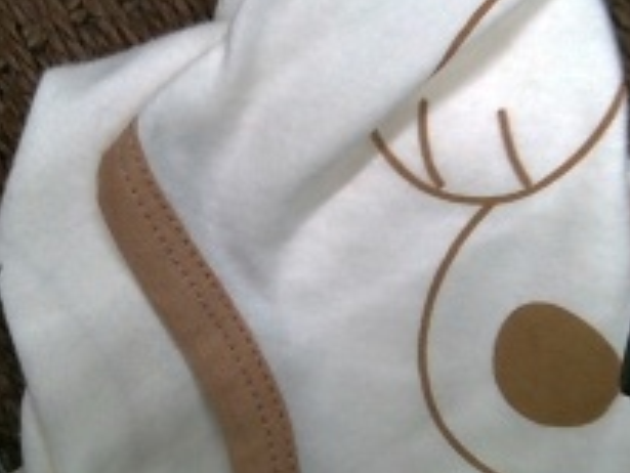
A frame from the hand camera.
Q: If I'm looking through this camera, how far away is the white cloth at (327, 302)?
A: About 120 mm from the camera.
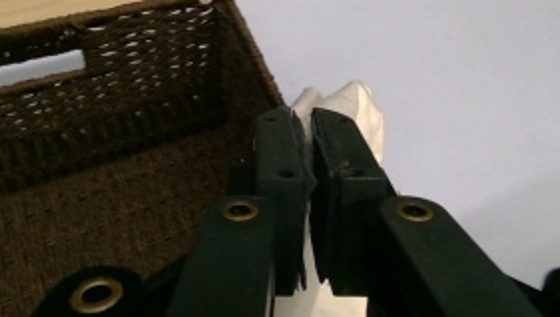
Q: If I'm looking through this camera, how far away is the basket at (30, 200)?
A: About 300 mm from the camera.
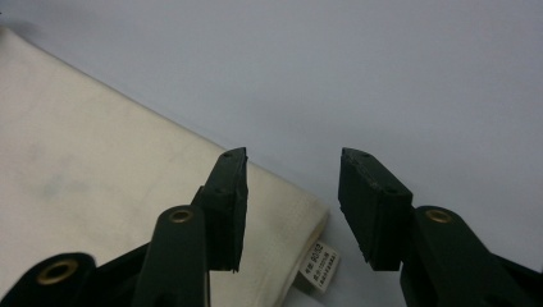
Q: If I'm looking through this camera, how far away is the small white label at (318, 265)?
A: About 118 mm from the camera.
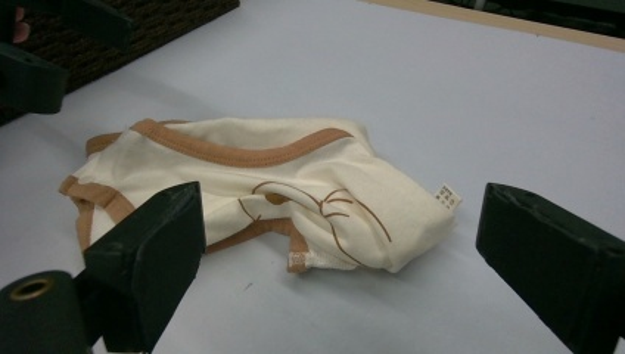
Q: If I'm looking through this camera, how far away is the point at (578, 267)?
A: About 65 mm from the camera.
